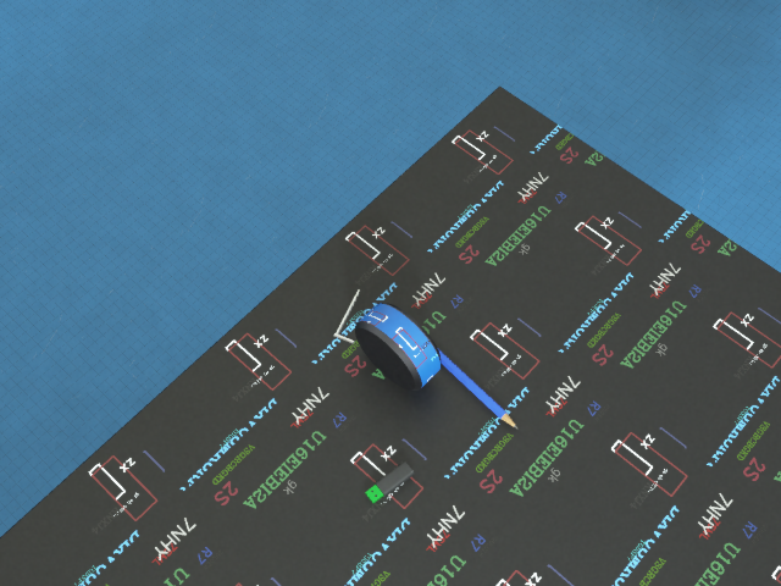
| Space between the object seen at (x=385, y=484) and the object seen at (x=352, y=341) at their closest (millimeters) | 131 mm |
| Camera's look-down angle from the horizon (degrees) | 61 deg |
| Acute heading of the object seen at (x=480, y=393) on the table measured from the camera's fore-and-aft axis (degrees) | 42 deg |
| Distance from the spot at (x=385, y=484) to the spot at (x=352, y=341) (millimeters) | 150 mm |
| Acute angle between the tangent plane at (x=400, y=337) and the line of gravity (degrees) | 78 deg |
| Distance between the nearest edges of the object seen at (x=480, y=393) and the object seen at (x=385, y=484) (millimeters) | 94 mm |
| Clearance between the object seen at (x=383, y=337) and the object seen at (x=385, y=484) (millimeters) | 65 mm |
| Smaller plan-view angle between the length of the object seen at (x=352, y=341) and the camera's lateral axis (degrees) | 66 deg |
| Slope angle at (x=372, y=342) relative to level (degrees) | 90 deg |
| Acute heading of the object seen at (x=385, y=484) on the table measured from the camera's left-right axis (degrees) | 38 deg |
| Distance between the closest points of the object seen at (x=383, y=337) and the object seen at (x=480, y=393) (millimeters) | 13 mm |
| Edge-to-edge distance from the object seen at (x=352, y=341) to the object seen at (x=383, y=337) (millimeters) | 20 mm |
